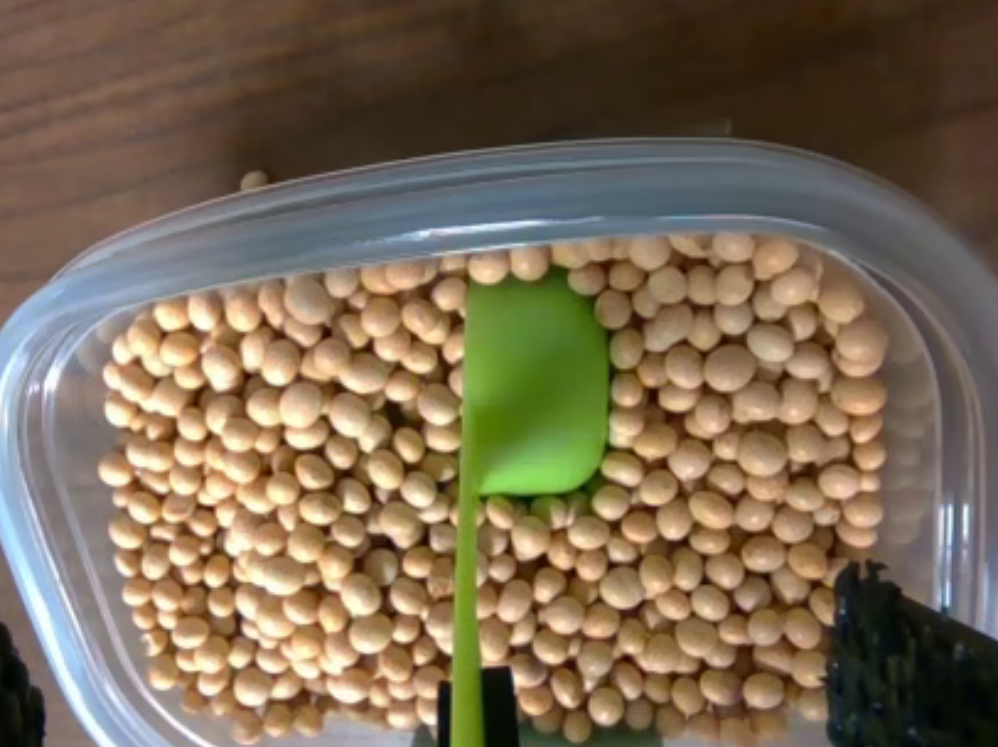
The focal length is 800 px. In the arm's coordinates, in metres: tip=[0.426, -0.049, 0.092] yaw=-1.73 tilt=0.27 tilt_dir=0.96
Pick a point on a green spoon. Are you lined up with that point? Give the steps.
Green spoon: pixel (534, 436)
Spot straight below the gripper: (474, 502)
Offset right in the picture: about 0.010 m
Offset up in the picture: about 0.015 m
Picture right, in the arm's axes = (cos(yaw), sin(yaw)) = (cos(-1.73), sin(-1.73)) = (-0.159, -0.987)
Picture up, in the arm's axes = (-sin(yaw), cos(yaw)) = (0.987, -0.159)
Move = offset right * picture right + offset up * picture up = 0.010 * (-0.159, -0.987) + 0.015 * (0.987, -0.159) = (0.013, -0.012) m
Target = tip + move = (0.426, -0.049) + (0.013, -0.012) = (0.439, -0.061) m
Distance to move = sqrt(0.013^2 + (-0.012)^2) = 0.018 m
Lined up (within 0.02 m)? 0.018 < 0.02, so yes
